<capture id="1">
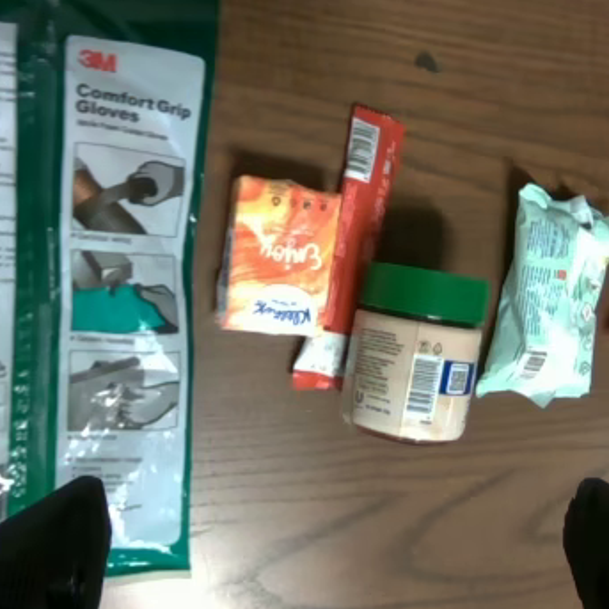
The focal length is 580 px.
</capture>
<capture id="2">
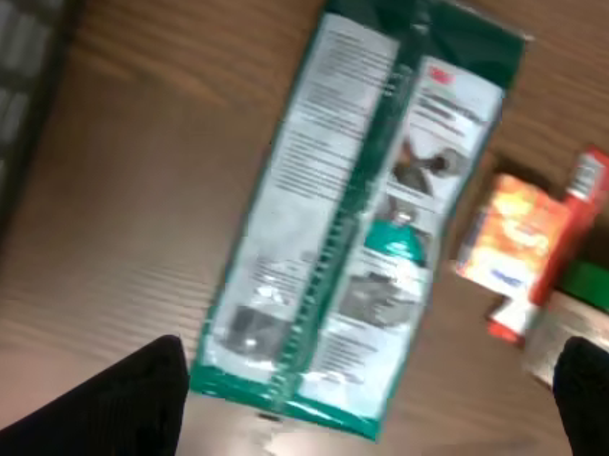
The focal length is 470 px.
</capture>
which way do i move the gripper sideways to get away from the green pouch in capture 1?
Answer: right
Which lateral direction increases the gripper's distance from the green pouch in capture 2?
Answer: left
